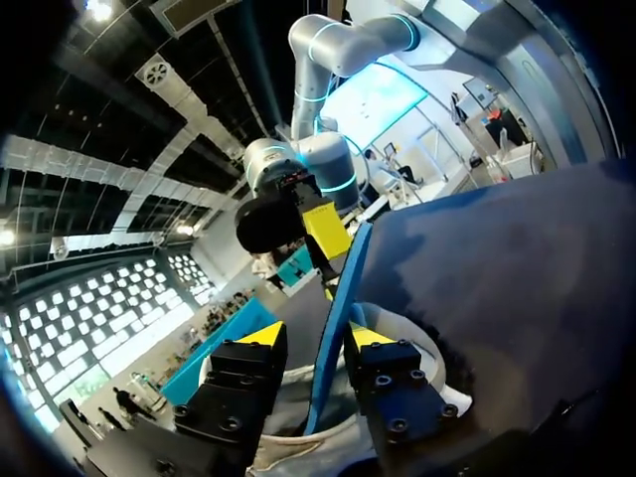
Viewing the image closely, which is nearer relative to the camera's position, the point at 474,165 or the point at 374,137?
the point at 374,137

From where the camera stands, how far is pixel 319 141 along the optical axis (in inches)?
14.06

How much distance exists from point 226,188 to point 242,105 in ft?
11.002

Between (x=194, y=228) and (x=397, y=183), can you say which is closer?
(x=397, y=183)

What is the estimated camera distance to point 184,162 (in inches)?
208.15

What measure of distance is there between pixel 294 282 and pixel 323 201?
1.426 meters

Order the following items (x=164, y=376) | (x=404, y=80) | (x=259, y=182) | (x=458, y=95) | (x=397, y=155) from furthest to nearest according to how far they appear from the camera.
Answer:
(x=164, y=376) → (x=397, y=155) → (x=458, y=95) → (x=404, y=80) → (x=259, y=182)

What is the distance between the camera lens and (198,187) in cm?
620.4

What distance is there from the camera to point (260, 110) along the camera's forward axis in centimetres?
564.8

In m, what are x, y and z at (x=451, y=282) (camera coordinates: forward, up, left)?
(0.236, -0.052, -0.181)

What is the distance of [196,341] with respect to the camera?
6.317 meters

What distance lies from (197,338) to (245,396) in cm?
850.7

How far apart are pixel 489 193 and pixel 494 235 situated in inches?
6.05

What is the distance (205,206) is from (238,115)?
366.6cm

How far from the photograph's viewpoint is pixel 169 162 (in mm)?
4521

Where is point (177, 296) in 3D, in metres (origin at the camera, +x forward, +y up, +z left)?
(6.930, -2.134, 5.581)

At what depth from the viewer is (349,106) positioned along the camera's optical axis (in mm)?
1695

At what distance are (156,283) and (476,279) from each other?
9.220 m

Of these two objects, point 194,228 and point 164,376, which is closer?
point 164,376

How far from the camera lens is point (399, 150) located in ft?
10.897

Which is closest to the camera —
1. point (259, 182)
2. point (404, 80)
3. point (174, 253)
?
point (259, 182)

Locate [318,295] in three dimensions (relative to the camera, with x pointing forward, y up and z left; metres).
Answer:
(0.685, -0.173, -0.007)

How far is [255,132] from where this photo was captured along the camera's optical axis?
648.5cm
